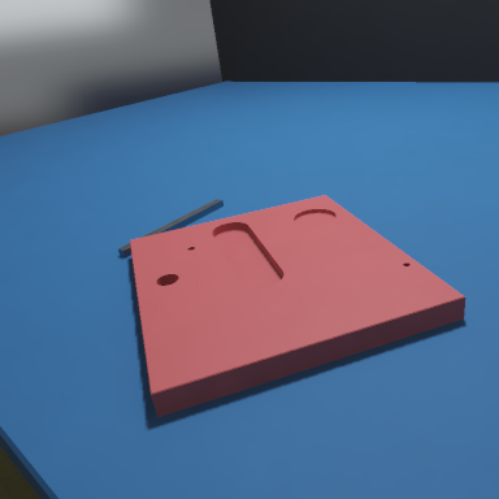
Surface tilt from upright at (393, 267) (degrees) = 90
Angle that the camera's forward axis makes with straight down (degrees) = 64
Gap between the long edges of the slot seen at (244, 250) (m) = 0.03
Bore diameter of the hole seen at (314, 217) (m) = 0.03
